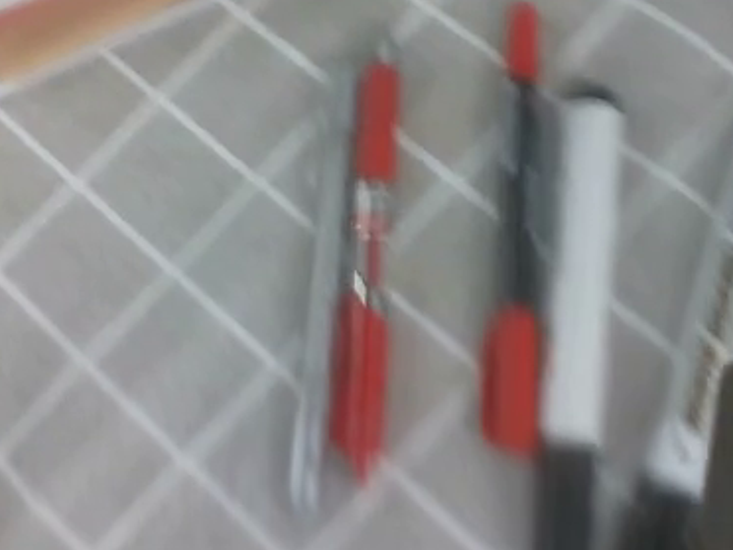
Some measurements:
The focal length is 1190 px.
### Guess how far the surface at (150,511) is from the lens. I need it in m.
0.34

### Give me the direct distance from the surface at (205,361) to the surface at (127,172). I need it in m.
0.07

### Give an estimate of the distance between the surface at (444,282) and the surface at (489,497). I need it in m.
0.06

